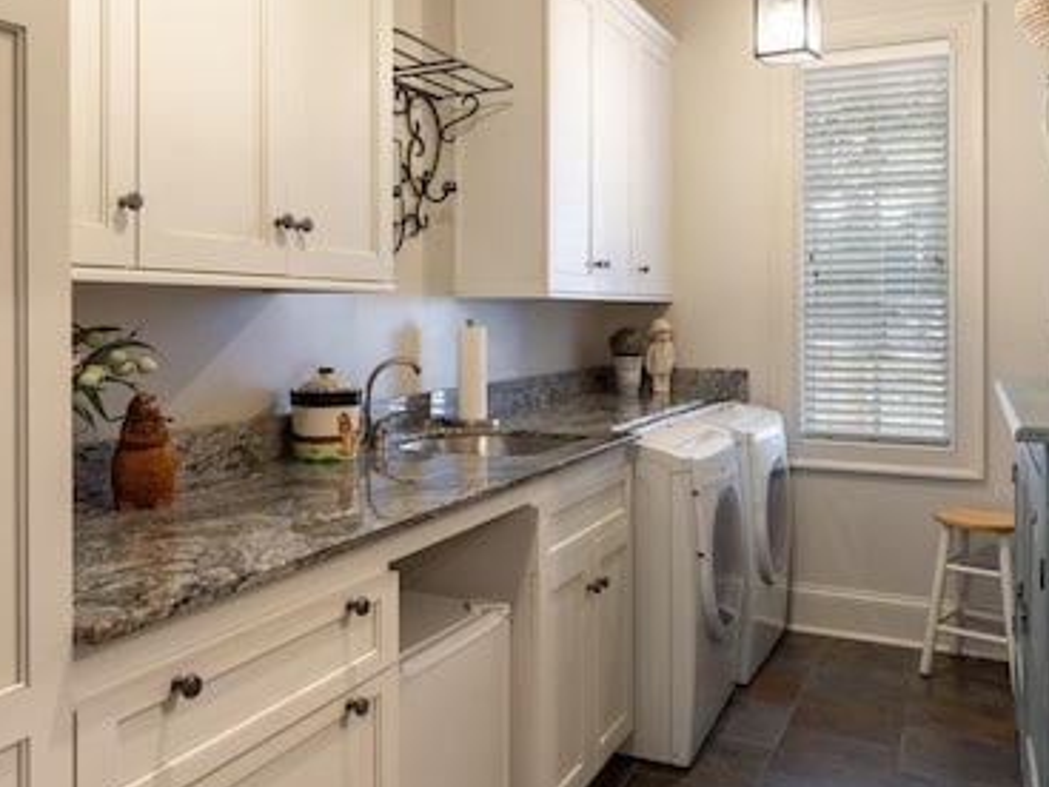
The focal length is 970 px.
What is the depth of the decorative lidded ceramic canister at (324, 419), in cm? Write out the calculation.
Edge pixels: (323, 366), (323, 461)
Actual size ≈ 23.1 cm
Size in the image = 461 − 366 = 95 px
Depth = focal length × actual size ÷ size in the image = 970 × 23.1 ÷ 95 = 235.9 cm
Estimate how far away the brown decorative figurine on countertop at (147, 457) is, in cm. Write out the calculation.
Edge pixels: (144, 391), (144, 510)
Actual size ≈ 21.7 cm
Size in the image = 510 − 391 = 119 px
Depth = focal length × actual size ÷ size in the image = 970 × 21.7 ÷ 119 = 176.9 cm
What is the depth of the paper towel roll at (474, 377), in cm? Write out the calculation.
Edge pixels: (471, 319), (471, 423)
Actual size ≈ 32.8 cm
Size in the image = 423 − 319 = 104 px
Depth = focal length × actual size ÷ size in the image = 970 × 32.8 ÷ 104 = 305.9 cm
